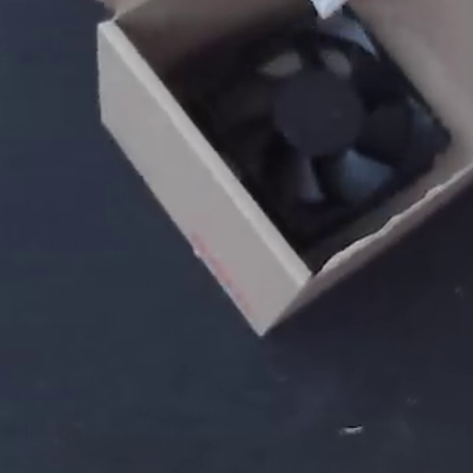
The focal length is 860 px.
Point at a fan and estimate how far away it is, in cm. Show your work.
Position in the image: (318, 122)
Edges: (260, 46), (379, 202)
Size in the image = sqrt((379 - 260)^2 + (202 - 46)^2) = 196 px
Actual size: about 9.2 cm
Distance = focal length * actual size / size in the image = 860 * 9.2 / 196 = 40.4 cm
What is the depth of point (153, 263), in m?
0.373
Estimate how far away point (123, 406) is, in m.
0.345
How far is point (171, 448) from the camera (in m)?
0.340
